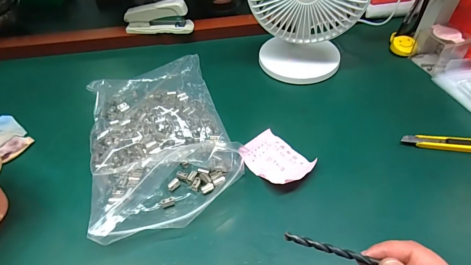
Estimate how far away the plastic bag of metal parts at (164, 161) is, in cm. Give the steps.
Edges: (183, 56), (181, 228)
Real size ~ 23.4 cm
Apparent size = sqrt((183 - 181)**2 + (228 - 56)**2) = 172 px
Focal length ~ 310 px
Depth = focal length * real size / apparent size = 310 * 23.4 / 172 = 42.2 cm
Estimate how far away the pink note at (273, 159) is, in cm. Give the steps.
Edges: (247, 142), (303, 177)
Real size ~ 8.3 cm
Apparent size = sqrt((303 - 247)**2 + (177 - 142)**2) = 66 px
Depth = focal length * real size / apparent size = 310 * 8.3 / 66 = 39.0 cm
